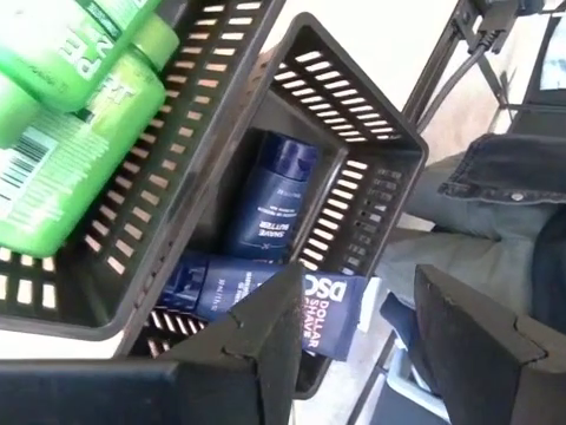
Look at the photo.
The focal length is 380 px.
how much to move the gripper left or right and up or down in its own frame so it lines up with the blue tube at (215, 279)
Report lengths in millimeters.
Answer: Left 66 mm; down 42 mm
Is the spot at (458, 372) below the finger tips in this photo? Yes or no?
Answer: Yes
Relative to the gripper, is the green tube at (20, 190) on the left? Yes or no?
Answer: Yes
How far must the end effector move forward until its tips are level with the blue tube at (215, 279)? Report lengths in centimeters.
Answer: 7.6 cm
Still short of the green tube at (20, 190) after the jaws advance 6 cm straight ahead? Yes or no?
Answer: No
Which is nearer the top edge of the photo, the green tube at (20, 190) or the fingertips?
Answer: The green tube at (20, 190)
